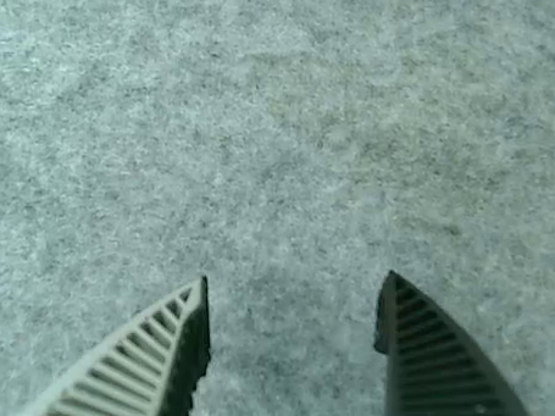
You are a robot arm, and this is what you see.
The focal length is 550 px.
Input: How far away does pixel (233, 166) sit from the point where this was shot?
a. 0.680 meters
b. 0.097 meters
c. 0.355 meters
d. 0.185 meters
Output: d. 0.185 meters
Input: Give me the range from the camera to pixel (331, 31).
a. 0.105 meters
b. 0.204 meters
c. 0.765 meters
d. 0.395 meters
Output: b. 0.204 meters
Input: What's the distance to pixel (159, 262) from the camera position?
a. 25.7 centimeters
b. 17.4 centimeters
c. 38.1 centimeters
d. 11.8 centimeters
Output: b. 17.4 centimeters
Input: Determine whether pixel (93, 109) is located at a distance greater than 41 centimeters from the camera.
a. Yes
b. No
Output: b. No
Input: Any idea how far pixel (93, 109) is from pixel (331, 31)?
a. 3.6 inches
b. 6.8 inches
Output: a. 3.6 inches
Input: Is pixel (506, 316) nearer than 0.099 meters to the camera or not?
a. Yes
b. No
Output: b. No
